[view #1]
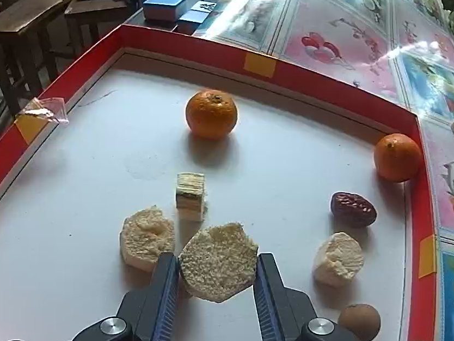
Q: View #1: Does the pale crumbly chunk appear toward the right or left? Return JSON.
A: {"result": "left"}
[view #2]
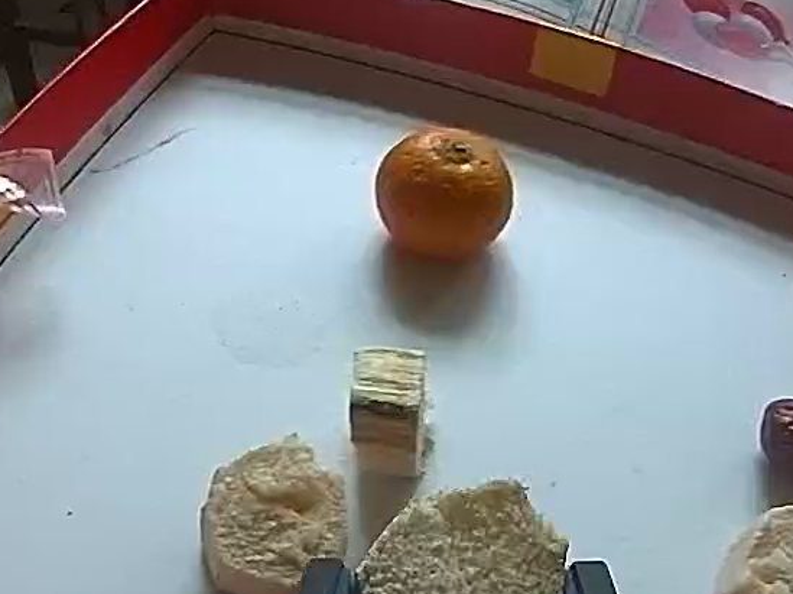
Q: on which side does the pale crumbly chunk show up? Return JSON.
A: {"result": "left"}
